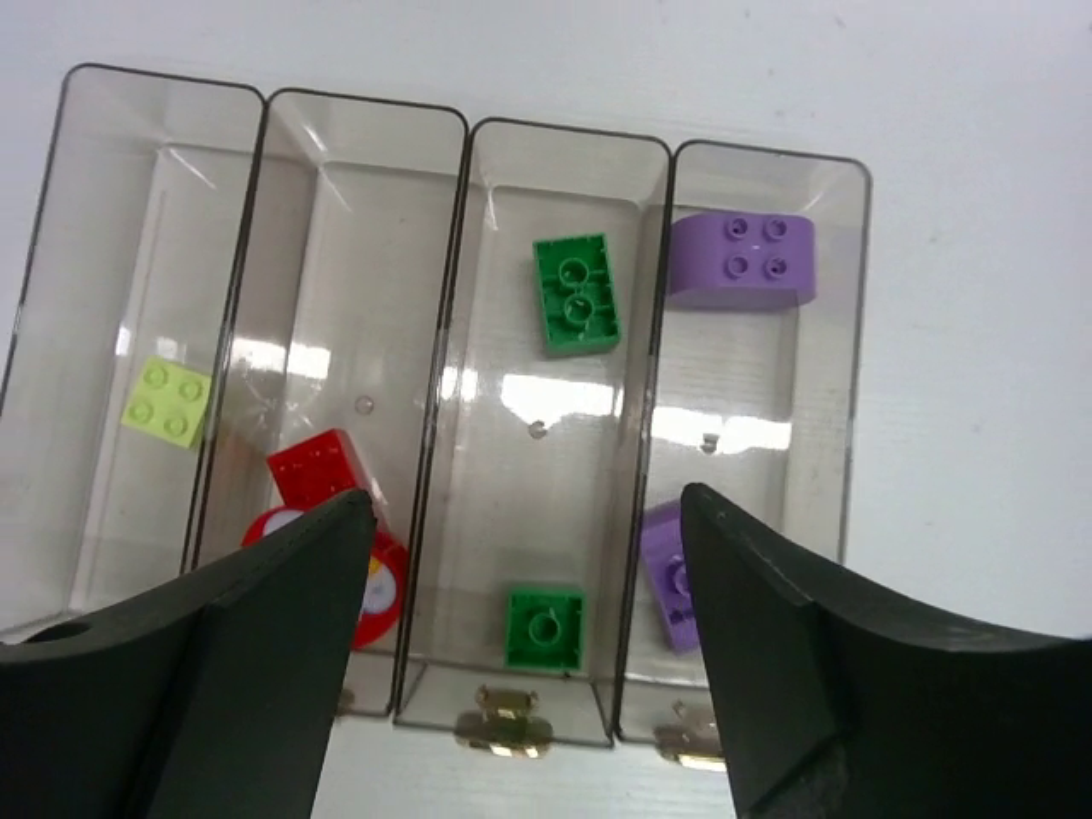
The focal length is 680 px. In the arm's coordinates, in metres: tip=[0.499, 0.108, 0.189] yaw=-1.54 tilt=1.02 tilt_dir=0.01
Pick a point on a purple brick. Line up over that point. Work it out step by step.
Purple brick: at (737, 260)
Going straight down, the gripper lands at: (528, 507)
Error right in the picture: about 0.087 m
Error up in the picture: about 0.099 m
Picture right, in the arm's axes = (cos(yaw), sin(yaw)) = (cos(-1.54), sin(-1.54)) = (0.031, -1.000)
Picture up, in the arm's axes = (-sin(yaw), cos(yaw)) = (1.000, 0.031)
Move = error right * picture right + error up * picture up = 0.087 * (0.031, -1.000) + 0.099 * (1.000, 0.031) = (0.102, -0.084) m
New position = tip + move = (0.499, 0.108) + (0.102, -0.084) = (0.601, 0.024) m
Length of the move = sqrt(0.102^2 + (-0.084)^2) = 0.132 m
Lined up to begin with (within 0.02 m)? 0.132 >= 0.02, so no
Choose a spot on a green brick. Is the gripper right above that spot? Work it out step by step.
Green brick: at (582, 323)
Going straight down, the gripper lands at: (528, 507)
Error right in the picture: about 0.023 m
Error up in the picture: about 0.076 m
Picture right, in the arm's axes = (cos(yaw), sin(yaw)) = (cos(-1.54), sin(-1.54)) = (0.031, -1.000)
Picture up, in the arm's axes = (-sin(yaw), cos(yaw)) = (1.000, 0.031)
Move = error right * picture right + error up * picture up = 0.023 * (0.031, -1.000) + 0.076 * (1.000, 0.031) = (0.077, -0.021) m
New position = tip + move = (0.499, 0.108) + (0.077, -0.021) = (0.576, 0.087) m
Length of the move = sqrt(0.077^2 + (-0.021)^2) = 0.080 m
Lined up (within 0.02 m)? 0.080 >= 0.02, so no
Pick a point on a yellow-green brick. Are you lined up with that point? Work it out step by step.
Yellow-green brick: at (168, 400)
Going straight down, the gripper lands at: (528, 507)
Error right in the picture: about -0.153 m
Error up in the picture: about 0.046 m
Picture right, in the arm's axes = (cos(yaw), sin(yaw)) = (cos(-1.54), sin(-1.54)) = (0.031, -1.000)
Picture up, in the arm's axes = (-sin(yaw), cos(yaw)) = (1.000, 0.031)
Move = error right * picture right + error up * picture up = -0.153 * (0.031, -1.000) + 0.046 * (1.000, 0.031) = (0.041, 0.154) m
New position = tip + move = (0.499, 0.108) + (0.041, 0.154) = (0.540, 0.262) m
Length of the move = sqrt(0.041^2 + 0.154^2) = 0.159 m
Lined up (within 0.02 m)? 0.159 >= 0.02, so no
